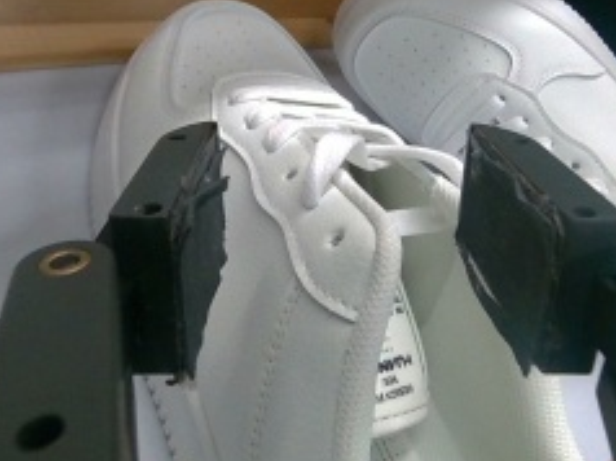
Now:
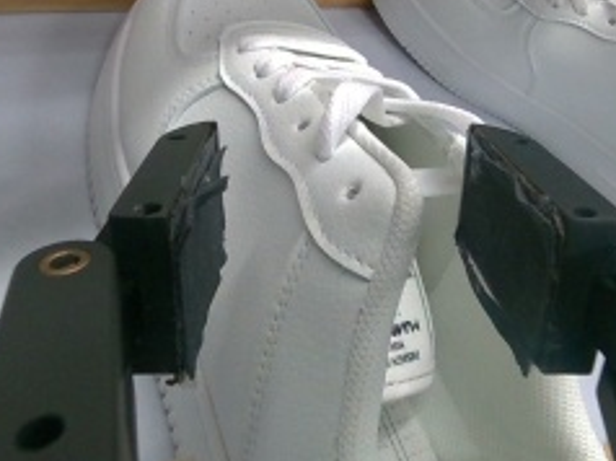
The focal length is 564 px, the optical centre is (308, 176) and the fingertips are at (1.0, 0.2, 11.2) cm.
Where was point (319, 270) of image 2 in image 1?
[308, 314]
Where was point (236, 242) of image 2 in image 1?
[231, 287]
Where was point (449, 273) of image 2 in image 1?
[444, 293]
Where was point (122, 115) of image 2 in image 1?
[122, 166]
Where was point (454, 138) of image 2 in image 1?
[435, 179]
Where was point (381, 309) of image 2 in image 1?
[366, 349]
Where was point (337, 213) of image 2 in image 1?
[323, 259]
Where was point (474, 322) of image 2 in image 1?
[470, 340]
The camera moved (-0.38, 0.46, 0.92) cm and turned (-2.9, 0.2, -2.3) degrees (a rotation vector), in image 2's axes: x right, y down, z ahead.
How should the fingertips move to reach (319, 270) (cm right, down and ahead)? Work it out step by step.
Match in image 1: (308, 314)
Lens distortion: small
Without the rotation = (308, 314) rotated by (2.9, -0.2, 2.3) degrees = (301, 284)
Shift in x = 301 − 319 = -18 px
Pixels from centre = 301 − 308 = -7 px
Depth = (focal length × move right − pixels from centre × move ahead) ÷ shift = (564 × (-0.38) − (-7) × 0.92) ÷ (-18) = (-214.32 − (-6.44)) ÷ (-18) = -207.88 ÷ (-18) = 11.5 cm
Right of the camera = (x − centre x) × depth ÷ focal length = (319 − 308) × 11.5 ÷ 564 = 0.2 cm
Down from the camera = (y − centre y) × depth ÷ focal length = (270 − 176) × 11.5 ÷ 564 = 1.9 cm
From the fingertips = (right, down, depth) − fingertips = (0.2, 1.9, 11.5) − (1.0, 0.2, 11.2) = (-0.8, 1.7, 0.3) cm
Is that point where the fingertips would close? maybe
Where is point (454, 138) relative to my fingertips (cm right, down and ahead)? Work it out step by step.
Match in image 1: (435, 179)
Lens distortion: small
Without the rotation = (435, 179) rotated by (2.9, -0.2, 2.3) degrees = (433, 156)
Shift in x = 433 − 454 = -21 px
Pixels from centre = 433 − 308 = 125 px
Depth = (focal length × move right − pixels from centre × move ahead) ÷ shift = (564 × (-0.38) − 125 × 0.92) ÷ (-21) = (-214.32 − 115) ÷ (-21) = -329.32 ÷ (-21) = 15.7 cm
Right of the camera = (x − centre x) × depth ÷ focal length = (454 − 308) × 15.7 ÷ 564 = 4.1 cm
Down from the camera = (y − centre y) × depth ÷ focal length = (138 − 176) × 15.7 ÷ 564 = -1.1 cm
From the fingertips = (right, down, depth) − fingertips = (4.1, -1.1, 15.7) − (1.0, 0.2, 11.2) = (3.1, -1.3, 4.5) cm
Is that point where the fingertips would close? no
